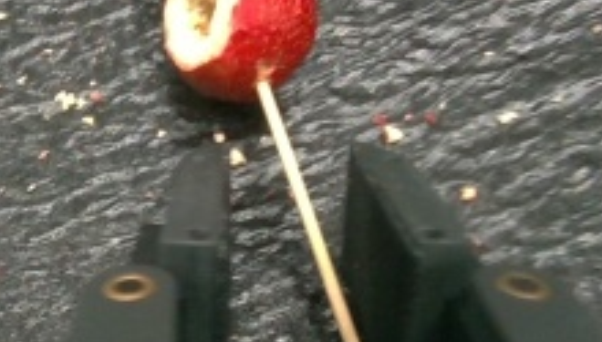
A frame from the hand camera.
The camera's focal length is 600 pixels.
the depth at the spot at pixel x=318, y=129 (m)? Digits only. 0.129
distance camera the thin wooden skewer at x=329, y=283
In m, please. Digits only. 0.096
Along the viewing direction, how far away is the spot at pixel x=192, y=162 (m)? Digits only. 0.098
If I'm looking through this camera, how far away is the spot at pixel x=529, y=36 (m)? Digits only. 0.143
Depth estimate for the spot at pixel x=554, y=146, please. In m, please. Digits only. 0.131
How far apart, point to point, are the thin wooden skewer at x=329, y=283 and the spot at pixel x=384, y=176 (m)? Digits only. 0.020
Determine whether the spot at pixel x=515, y=181 or the spot at pixel x=384, y=176 is closer to the camera. spot at pixel x=384, y=176
How far is the spot at pixel x=116, y=42 from me, looking through this camera (m)? Digits only. 0.129
